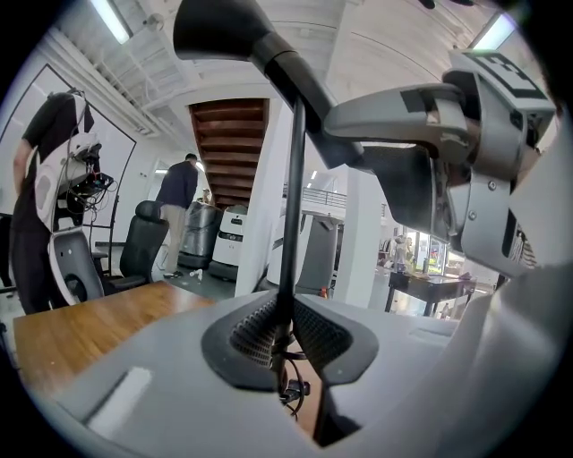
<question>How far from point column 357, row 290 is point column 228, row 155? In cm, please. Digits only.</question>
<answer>274.6</answer>
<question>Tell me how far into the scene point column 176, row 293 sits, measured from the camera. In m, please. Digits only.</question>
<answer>0.427</answer>
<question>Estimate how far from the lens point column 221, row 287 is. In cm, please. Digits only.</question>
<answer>158.5</answer>
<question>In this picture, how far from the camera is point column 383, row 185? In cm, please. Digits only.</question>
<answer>12.0</answer>
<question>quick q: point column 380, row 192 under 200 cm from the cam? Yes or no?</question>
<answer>Yes.</answer>
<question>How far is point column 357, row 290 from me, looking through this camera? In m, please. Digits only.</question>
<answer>0.894</answer>
